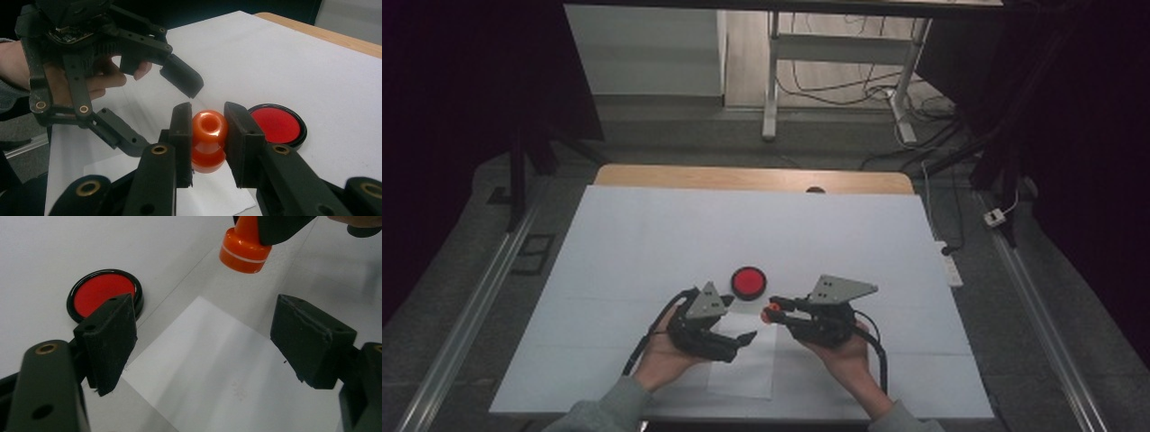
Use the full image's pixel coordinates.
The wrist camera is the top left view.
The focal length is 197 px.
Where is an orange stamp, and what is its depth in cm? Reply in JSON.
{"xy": [208, 135], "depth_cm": 9.0}
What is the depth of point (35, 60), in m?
0.120
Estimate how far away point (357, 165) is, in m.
0.187
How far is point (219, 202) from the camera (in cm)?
17.3
